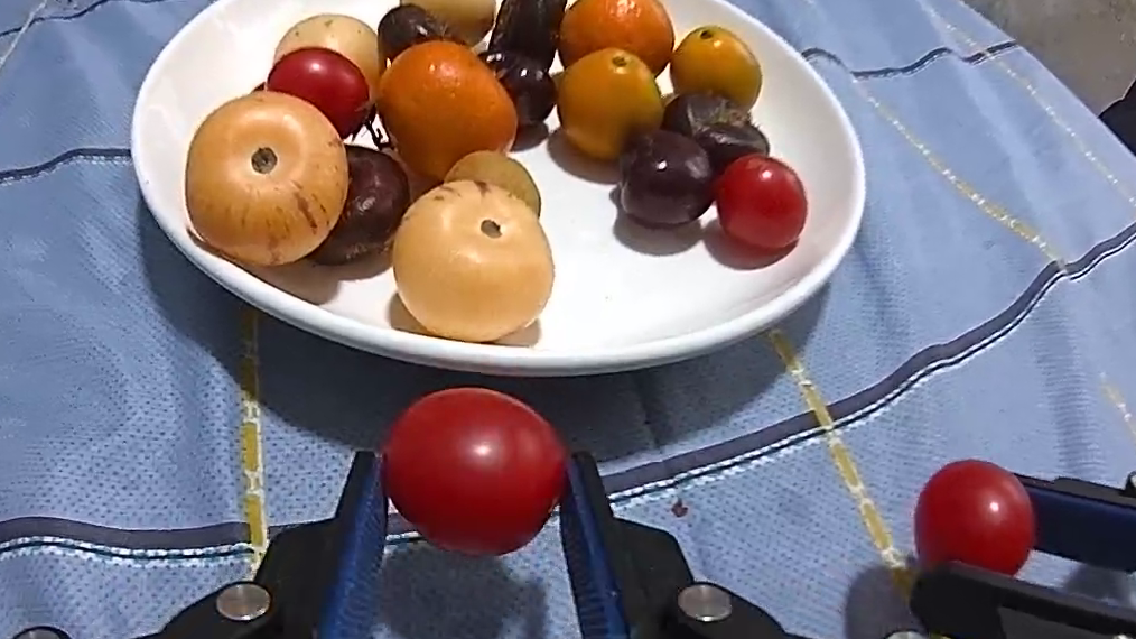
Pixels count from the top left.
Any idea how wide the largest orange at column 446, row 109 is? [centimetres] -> ~3.6 centimetres.
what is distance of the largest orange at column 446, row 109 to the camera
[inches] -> ~7.7 inches.
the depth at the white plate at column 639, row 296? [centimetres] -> ~19.8 centimetres.
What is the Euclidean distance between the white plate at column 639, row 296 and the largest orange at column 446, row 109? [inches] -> ~3.1 inches.
